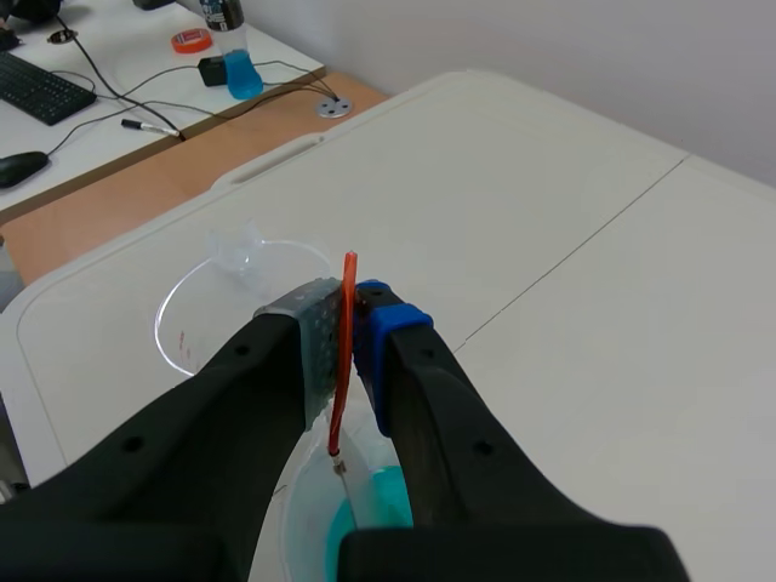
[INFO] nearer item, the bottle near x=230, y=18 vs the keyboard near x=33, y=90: the bottle
